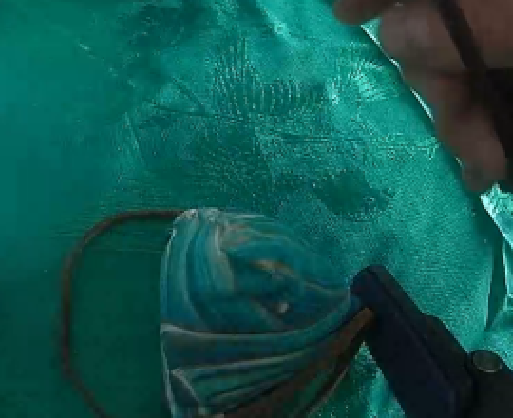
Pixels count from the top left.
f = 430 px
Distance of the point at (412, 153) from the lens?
15.1 centimetres

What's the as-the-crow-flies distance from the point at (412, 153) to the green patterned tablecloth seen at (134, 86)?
10.5 centimetres

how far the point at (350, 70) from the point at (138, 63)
8.5 centimetres

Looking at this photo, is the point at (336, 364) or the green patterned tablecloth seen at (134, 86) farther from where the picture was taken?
the green patterned tablecloth seen at (134, 86)

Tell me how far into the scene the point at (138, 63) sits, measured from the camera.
15.0 centimetres

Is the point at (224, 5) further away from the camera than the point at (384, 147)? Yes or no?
yes

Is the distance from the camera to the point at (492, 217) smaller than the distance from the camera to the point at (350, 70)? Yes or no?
yes

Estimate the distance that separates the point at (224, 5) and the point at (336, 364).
15.1 centimetres

